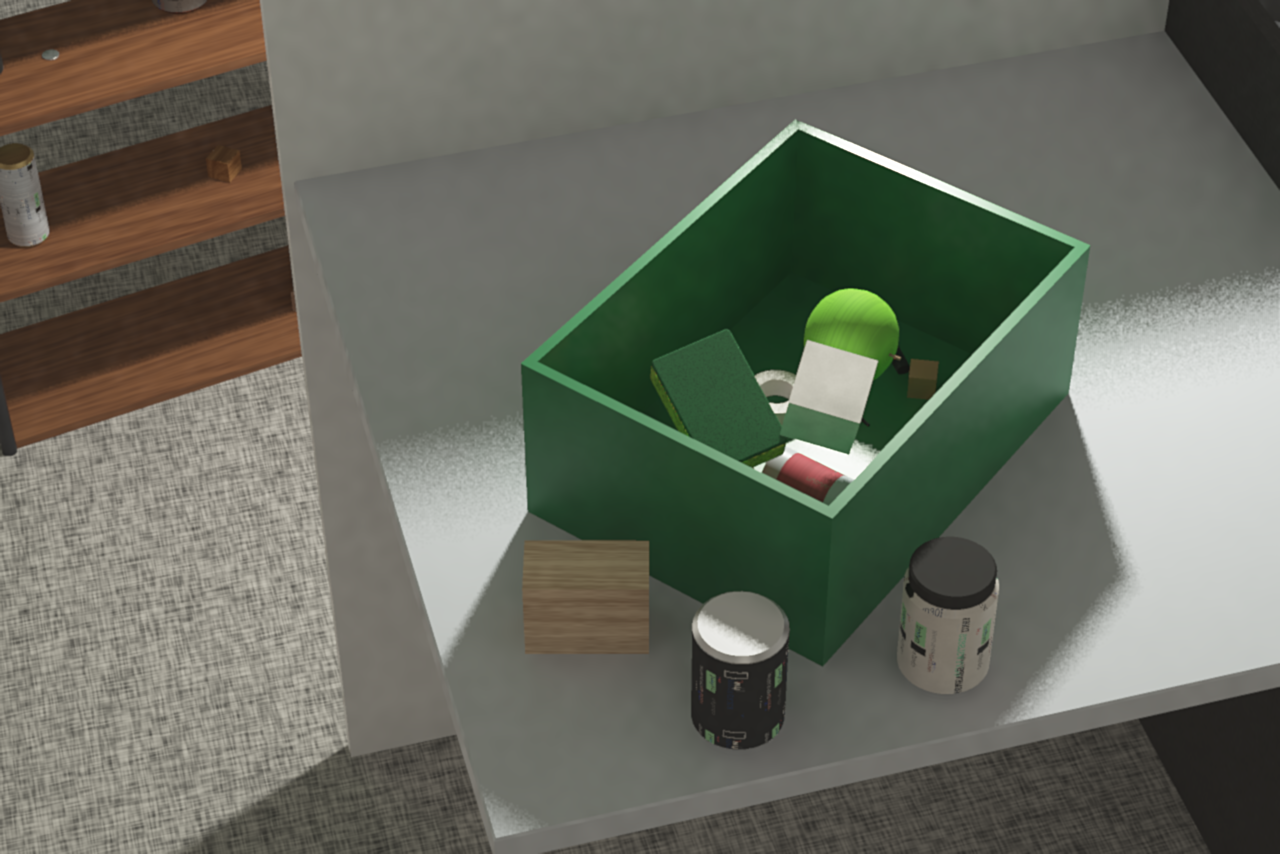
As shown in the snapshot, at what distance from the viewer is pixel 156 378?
3.711 m

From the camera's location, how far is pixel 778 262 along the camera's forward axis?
251.3 cm

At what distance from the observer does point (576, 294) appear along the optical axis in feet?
8.292

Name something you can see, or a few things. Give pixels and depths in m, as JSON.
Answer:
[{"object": "sponge", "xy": [719, 400], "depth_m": 2.240}]

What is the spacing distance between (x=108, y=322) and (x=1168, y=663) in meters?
2.006

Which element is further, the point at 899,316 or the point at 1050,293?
the point at 899,316

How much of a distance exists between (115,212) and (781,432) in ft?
5.235

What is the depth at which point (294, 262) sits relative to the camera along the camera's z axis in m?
2.718

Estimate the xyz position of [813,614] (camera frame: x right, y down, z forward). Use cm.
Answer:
(13.7, 14.8, 216.2)

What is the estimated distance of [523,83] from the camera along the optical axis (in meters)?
2.647

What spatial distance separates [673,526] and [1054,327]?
0.383m

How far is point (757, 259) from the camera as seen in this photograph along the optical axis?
2.473m

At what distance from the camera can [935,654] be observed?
213.6 cm

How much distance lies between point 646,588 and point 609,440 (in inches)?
4.99

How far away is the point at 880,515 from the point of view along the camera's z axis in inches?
85.08

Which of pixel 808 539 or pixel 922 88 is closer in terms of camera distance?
pixel 808 539

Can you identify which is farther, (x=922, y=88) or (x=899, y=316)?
(x=922, y=88)

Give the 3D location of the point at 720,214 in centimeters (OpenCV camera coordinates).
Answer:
(7.0, -18.5, 237.2)
